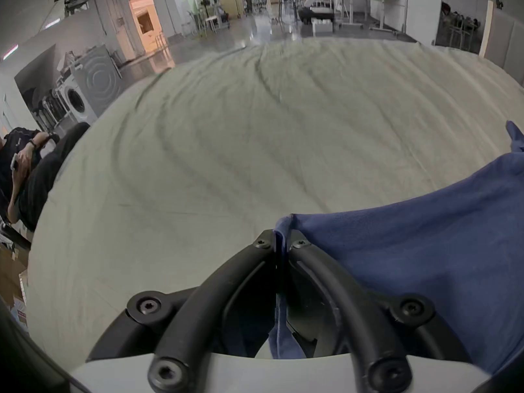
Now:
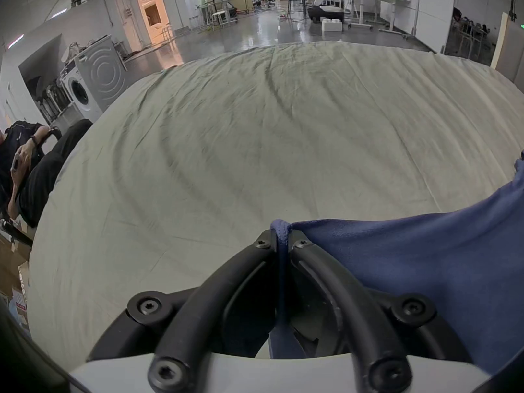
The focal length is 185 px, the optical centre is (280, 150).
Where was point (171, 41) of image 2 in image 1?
[165, 48]
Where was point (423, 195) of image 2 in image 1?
[409, 162]
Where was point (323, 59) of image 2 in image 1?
[310, 52]
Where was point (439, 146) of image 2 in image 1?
[424, 120]
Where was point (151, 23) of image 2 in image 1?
[144, 31]
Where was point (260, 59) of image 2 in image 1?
[250, 56]
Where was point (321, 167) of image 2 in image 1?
[306, 141]
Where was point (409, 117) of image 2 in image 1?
[392, 97]
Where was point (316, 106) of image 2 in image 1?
[302, 91]
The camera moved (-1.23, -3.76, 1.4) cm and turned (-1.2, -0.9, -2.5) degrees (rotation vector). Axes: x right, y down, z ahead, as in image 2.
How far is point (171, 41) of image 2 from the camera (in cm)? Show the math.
Match in image 1: (165, 48)
Lens distortion: too large to triangulate
Estimated depth ≈ 437.4 cm
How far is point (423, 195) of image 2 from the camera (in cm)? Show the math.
Match in image 1: (409, 162)
Lens distortion: too large to triangulate
Estimated depth ≈ 18.0 cm
